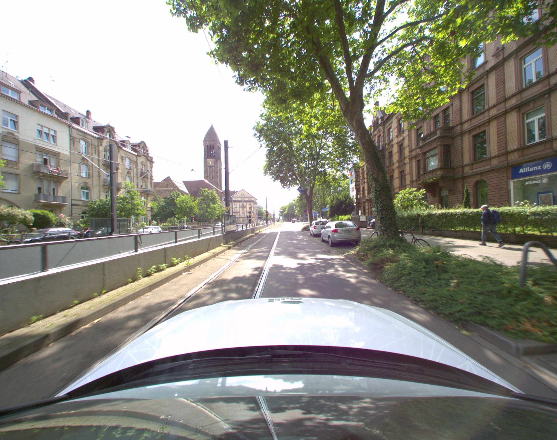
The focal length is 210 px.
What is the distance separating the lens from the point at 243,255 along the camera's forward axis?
9345 millimetres

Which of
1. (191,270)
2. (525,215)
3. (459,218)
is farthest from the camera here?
(459,218)

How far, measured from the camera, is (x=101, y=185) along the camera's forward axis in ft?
115

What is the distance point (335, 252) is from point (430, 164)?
59.5 feet

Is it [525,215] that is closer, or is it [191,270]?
[191,270]

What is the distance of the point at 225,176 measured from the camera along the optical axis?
46.9ft

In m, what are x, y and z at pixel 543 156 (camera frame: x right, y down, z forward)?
(15.87, -3.75, 12.64)

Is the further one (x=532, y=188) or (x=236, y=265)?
(x=532, y=188)

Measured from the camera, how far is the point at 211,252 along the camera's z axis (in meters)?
9.68

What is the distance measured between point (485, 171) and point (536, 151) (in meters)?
3.38

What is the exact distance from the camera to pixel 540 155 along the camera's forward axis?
1269 cm

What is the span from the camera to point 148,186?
47274 millimetres

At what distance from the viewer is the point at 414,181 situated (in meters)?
25.2

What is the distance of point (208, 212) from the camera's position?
74440 mm

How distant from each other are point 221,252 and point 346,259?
5.84 metres

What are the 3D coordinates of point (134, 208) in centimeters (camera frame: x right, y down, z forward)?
(-2012, -137, 2837)

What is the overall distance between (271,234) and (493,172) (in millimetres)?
19407

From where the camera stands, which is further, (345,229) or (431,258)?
(345,229)

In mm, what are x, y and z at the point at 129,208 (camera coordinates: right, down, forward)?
(-21416, -1416, 29083)

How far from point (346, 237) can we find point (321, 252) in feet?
7.20

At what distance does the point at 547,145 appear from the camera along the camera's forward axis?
492 inches

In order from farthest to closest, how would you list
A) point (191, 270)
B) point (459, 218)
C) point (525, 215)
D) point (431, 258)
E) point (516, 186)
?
point (516, 186), point (459, 218), point (525, 215), point (191, 270), point (431, 258)

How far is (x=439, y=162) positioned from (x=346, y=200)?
68.9 feet
